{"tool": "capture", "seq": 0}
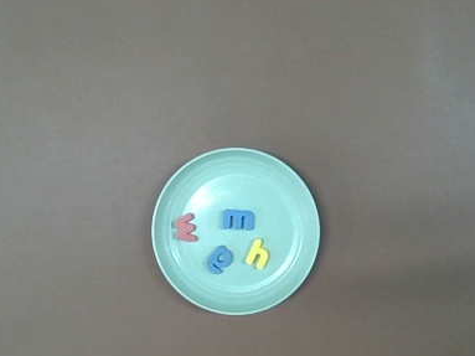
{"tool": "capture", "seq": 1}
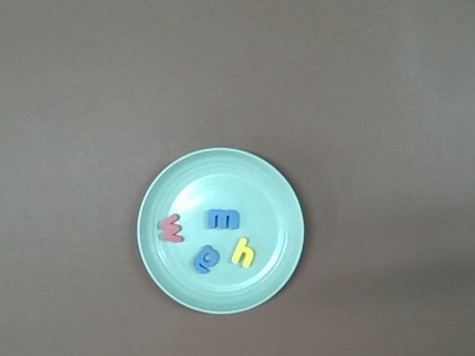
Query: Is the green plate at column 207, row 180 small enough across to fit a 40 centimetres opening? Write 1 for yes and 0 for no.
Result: 1
